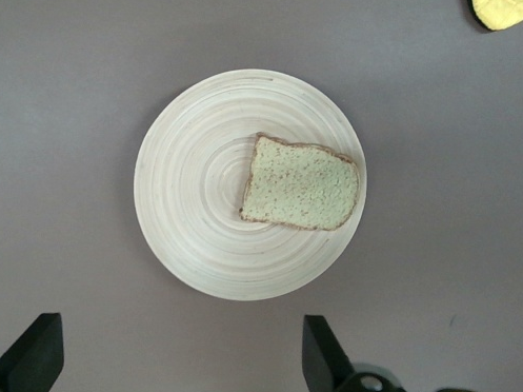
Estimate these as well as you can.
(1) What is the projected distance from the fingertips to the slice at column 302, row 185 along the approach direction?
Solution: Roughly 37.0 centimetres.
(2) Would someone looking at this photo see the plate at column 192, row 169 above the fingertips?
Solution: Yes.
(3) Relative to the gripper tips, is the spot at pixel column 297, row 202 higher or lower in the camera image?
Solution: The spot at pixel column 297, row 202 is higher in the camera image.
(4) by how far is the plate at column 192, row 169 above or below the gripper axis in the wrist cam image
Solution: 5.0 centimetres up in the tool frame.
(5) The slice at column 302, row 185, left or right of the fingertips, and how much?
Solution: About 13.2 centimetres right.
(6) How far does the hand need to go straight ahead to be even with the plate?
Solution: It's 38.1 centimetres.
